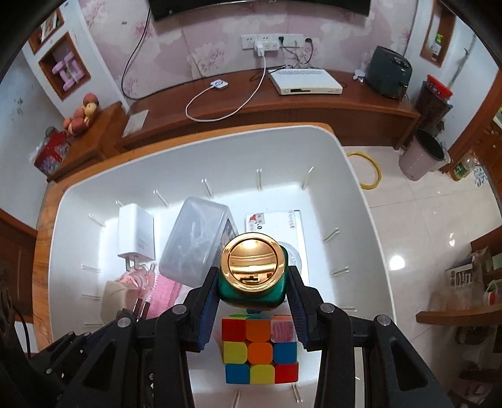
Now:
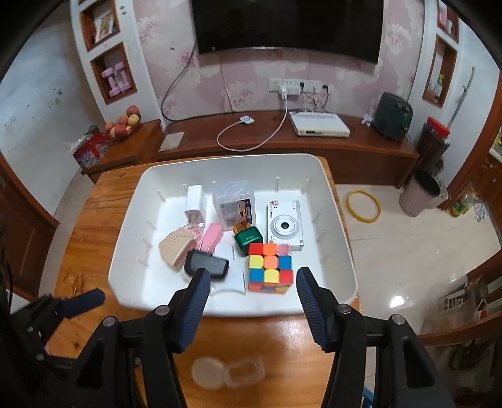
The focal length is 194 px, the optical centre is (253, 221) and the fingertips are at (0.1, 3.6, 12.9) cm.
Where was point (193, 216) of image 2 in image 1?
[132, 259]
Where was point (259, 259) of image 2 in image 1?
[241, 348]
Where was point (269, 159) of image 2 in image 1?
[250, 141]
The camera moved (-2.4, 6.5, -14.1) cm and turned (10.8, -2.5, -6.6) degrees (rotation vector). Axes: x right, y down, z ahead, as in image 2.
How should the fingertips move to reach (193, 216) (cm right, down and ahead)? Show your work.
Match in image 1: (132, 259)
Lens distortion: significant, but it mostly cancels in the depth
With the camera's turn undone = (132, 259) rotated by (-10.8, 2.5, 6.6) degrees = (132, 283)
Disparity in y = 283 - 216 = 67 px
Pixels from centre = 283 - 221 = 62 px
Depth = (focal length · move down - pixels from centre · move ahead) / disparity = (194 · 6.5 - 62 · (-14.1)) / 67 = (1261 - (-874.2)) / 67 = 2135.2 / 67 = 31.9 cm
Right of the camera ≈ -10.1 cm
Down from the camera ≈ -0.9 cm
From the fingertips = (right, down, depth) - fingertips = (-10.1, -0.9, 31.9) - (0.1, 3.6, 12.9) = (-10.2, -4.5, 19.0) cm
Would closing now pinch that exact spot? no
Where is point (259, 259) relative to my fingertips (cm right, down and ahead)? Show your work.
Match in image 1: (241, 348)
Lens distortion: too large to triangulate
Depth ≈ 23.8 cm
Right of the camera = (x - centre x) · depth / focal length = (259 - 253) · 23.8 / 194 = 0.7 cm
Down from the camera = (y - centre y) · depth / focal length = (259 - 221) · 23.8 / 194 = 4.7 cm
From the fingertips = (right, down, depth) - fingertips = (0.7, 4.7, 23.8) - (0.1, 3.6, 12.9) = (0.6, 1.1, 10.9) cm
Would closing now pinch that exact spot? no
